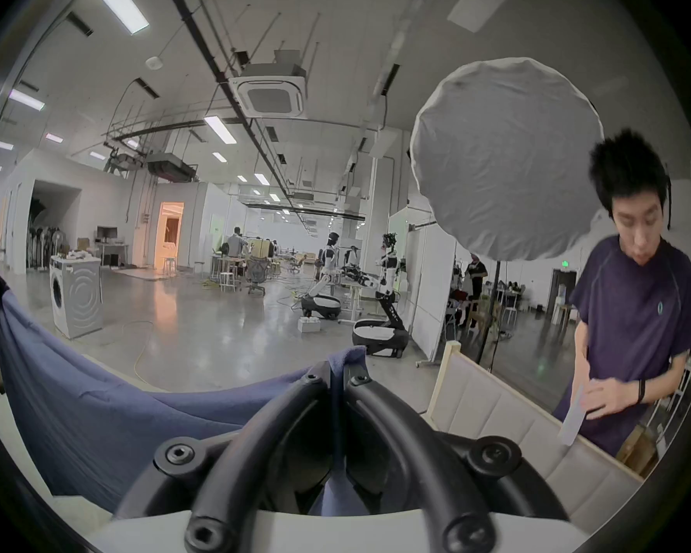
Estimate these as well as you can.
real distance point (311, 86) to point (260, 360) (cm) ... 554
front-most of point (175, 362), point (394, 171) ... point (175, 362)
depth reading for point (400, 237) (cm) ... 362
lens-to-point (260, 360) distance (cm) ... 217
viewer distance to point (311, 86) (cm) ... 378
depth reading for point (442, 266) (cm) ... 255
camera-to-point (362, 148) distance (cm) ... 612
